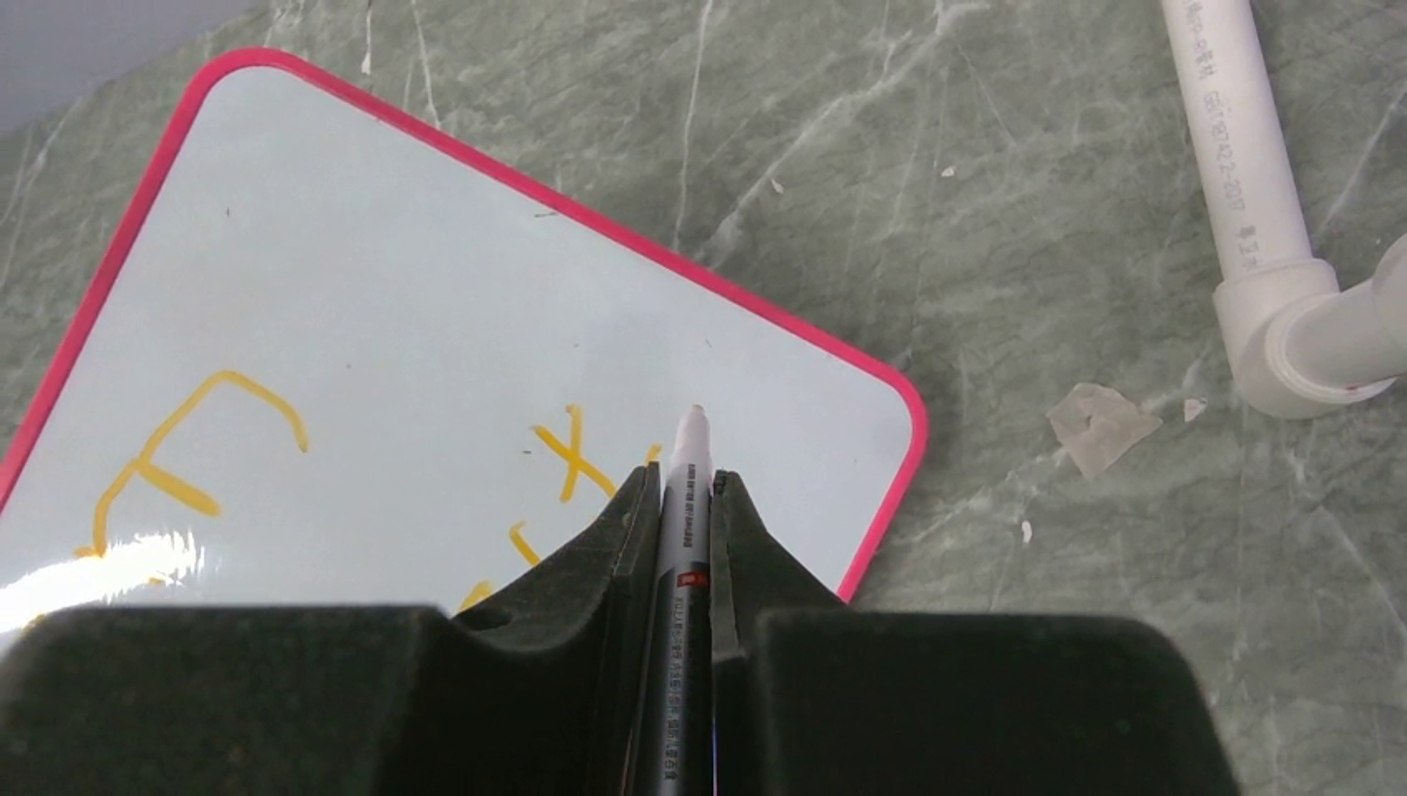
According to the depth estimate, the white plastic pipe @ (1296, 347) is 216 mm from the camera.
